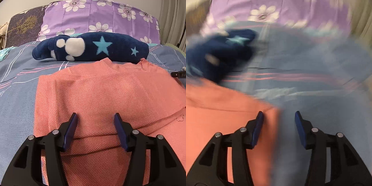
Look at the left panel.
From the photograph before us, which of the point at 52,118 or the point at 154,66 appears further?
the point at 154,66

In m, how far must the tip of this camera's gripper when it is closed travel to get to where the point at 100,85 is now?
0.053

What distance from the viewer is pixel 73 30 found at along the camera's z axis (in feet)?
2.073

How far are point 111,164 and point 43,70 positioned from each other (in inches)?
9.34

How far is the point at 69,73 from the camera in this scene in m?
0.169

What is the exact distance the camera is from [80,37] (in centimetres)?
21.4

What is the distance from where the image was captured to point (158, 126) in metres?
0.103

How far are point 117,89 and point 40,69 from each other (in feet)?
0.670

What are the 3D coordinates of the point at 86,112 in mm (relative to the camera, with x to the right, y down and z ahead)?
(-9, 27, 117)

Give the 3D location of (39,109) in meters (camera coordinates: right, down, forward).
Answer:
(-0.078, 0.023, 0.109)

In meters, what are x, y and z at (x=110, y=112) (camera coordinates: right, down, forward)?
(0.025, 0.028, 0.119)

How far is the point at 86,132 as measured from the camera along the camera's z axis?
0.098 m

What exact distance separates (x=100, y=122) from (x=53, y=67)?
183 mm

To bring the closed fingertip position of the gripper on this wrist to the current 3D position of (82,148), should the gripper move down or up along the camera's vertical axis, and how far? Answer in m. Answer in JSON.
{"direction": "down", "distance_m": 0.027}

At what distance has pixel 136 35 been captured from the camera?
2.430 ft

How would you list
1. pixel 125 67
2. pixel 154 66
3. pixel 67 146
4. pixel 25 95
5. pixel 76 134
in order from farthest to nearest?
pixel 154 66 → pixel 125 67 → pixel 25 95 → pixel 76 134 → pixel 67 146

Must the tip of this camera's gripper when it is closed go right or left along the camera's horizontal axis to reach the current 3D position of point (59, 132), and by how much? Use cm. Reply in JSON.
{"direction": "left", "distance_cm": 3.7}

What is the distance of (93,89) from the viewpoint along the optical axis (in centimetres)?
14.5

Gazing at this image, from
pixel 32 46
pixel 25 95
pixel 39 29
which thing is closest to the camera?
pixel 25 95

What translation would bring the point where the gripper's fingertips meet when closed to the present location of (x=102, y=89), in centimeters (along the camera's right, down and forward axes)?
(1.0, -4.2, 1.8)

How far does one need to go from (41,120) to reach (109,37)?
9.94 inches

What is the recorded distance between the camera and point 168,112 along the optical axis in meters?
0.122

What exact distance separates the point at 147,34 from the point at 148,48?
0.922m

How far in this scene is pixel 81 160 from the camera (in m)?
0.075

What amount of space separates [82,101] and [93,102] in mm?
16

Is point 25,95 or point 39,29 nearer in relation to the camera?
point 25,95
